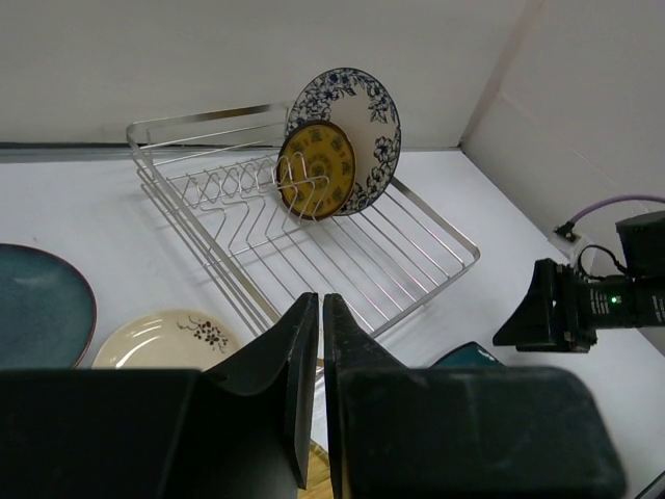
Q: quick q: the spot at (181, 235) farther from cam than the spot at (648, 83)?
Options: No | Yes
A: No
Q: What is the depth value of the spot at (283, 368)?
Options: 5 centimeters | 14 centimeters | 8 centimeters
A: 8 centimeters
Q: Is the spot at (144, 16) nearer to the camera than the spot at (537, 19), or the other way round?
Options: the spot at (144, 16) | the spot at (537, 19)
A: the spot at (144, 16)
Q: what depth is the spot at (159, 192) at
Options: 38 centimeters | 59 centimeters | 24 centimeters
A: 59 centimeters
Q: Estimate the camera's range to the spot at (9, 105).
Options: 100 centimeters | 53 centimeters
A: 53 centimeters
